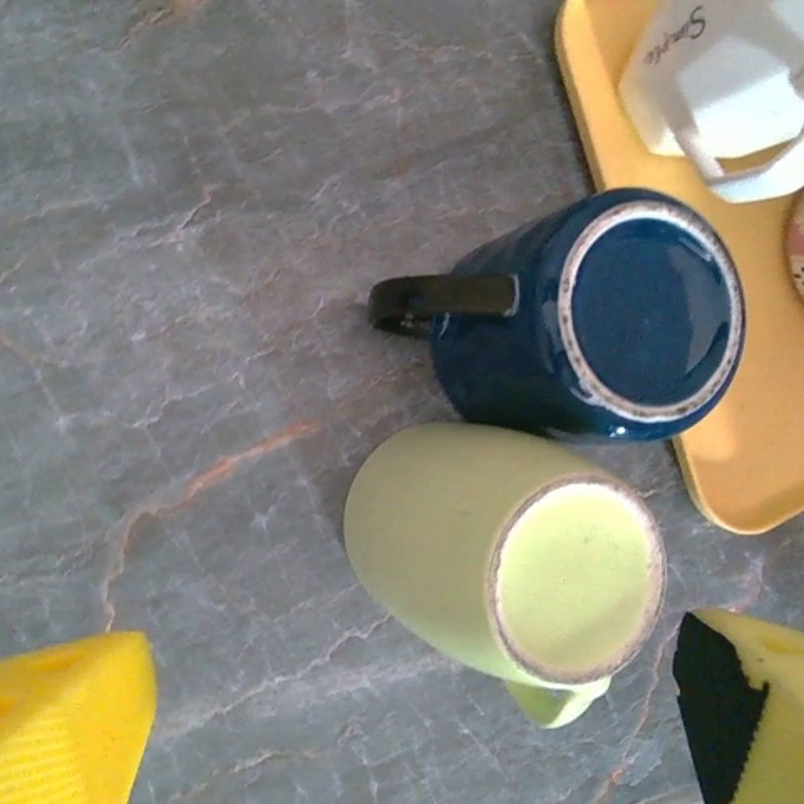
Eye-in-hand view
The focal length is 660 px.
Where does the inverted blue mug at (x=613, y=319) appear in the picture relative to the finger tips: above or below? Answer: above
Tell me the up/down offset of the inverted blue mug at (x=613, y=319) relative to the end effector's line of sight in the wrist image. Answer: 0.6 cm up
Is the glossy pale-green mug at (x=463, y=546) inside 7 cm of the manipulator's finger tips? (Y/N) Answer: N
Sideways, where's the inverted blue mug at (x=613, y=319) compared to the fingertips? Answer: 6.3 cm to the right
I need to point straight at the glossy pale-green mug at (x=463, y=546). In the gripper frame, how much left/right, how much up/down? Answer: 1.4 cm to the right; 4.0 cm down
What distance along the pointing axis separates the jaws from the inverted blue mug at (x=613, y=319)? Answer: approximately 12.9 cm
